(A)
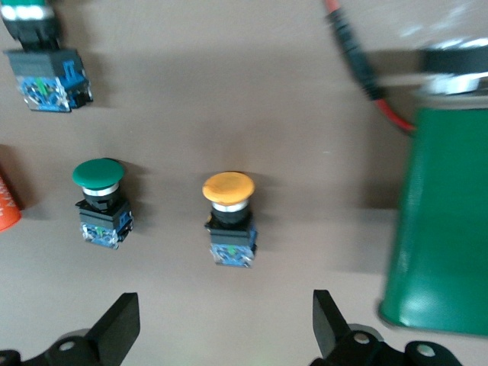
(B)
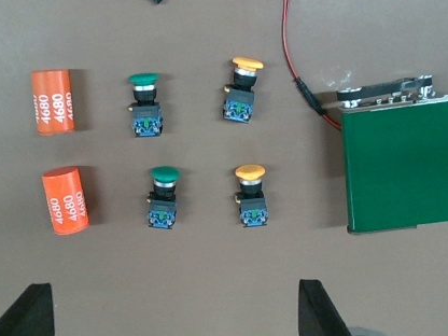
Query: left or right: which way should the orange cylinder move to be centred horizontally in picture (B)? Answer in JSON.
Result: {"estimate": "right"}
